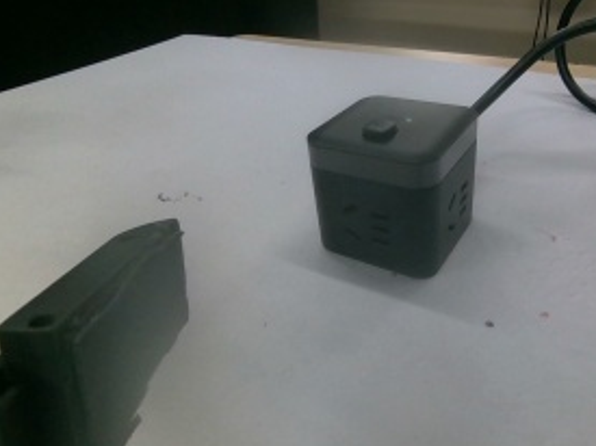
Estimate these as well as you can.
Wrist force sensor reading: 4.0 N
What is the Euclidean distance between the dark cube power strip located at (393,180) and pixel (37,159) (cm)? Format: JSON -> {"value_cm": 29.5}
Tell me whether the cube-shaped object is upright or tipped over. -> Upright
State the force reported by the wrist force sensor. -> 4.0 N
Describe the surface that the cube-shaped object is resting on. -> It is resting on a flat, whitish surface with a few small dark marks.
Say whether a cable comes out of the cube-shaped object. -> Yes, it does
